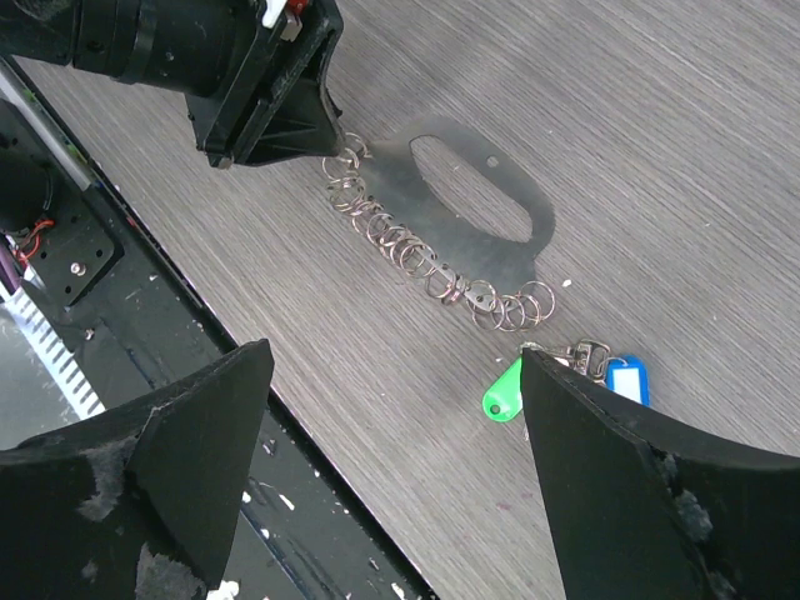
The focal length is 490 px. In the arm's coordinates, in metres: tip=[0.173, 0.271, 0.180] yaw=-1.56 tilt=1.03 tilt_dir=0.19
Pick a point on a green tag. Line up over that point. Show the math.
Green tag: at (504, 396)
Spot straight below the gripper: (470, 361)
Gap right in the picture ~ 0.021 m
Gap up in the picture ~ -0.021 m
Picture right, in the arm's axes = (cos(yaw), sin(yaw)) = (cos(-1.56), sin(-1.56)) = (0.011, -1.000)
Picture up, in the arm's axes = (-sin(yaw), cos(yaw)) = (1.000, 0.011)
Move = gap right * picture right + gap up * picture up = 0.021 * (0.011, -1.000) + (-0.021) * (1.000, 0.011) = (-0.021, -0.021) m
New position = tip + move = (0.173, 0.271) + (-0.021, -0.021) = (0.152, 0.250) m
Length of the move = sqrt((-0.021)**2 + (-0.021)**2) = 0.030 m
Lined up to begin with (within 0.02 m)? 0.030 >= 0.02, so no
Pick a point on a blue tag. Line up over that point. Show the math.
Blue tag: at (626, 378)
Spot straight below the gripper: (470, 361)
Gap right in the picture ~ 0.089 m
Gap up in the picture ~ -0.009 m
Picture right, in the arm's axes = (cos(yaw), sin(yaw)) = (cos(-1.56), sin(-1.56)) = (0.011, -1.000)
Picture up, in the arm's axes = (-sin(yaw), cos(yaw)) = (1.000, 0.011)
Move = gap right * picture right + gap up * picture up = 0.089 * (0.011, -1.000) + (-0.009) * (1.000, 0.011) = (-0.008, -0.089) m
New position = tip + move = (0.173, 0.271) + (-0.008, -0.089) = (0.165, 0.182) m
Length of the move = sqrt((-0.008)**2 + (-0.089)**2) = 0.089 m
Lined up to begin with (within 0.02 m)? 0.089 >= 0.02, so no
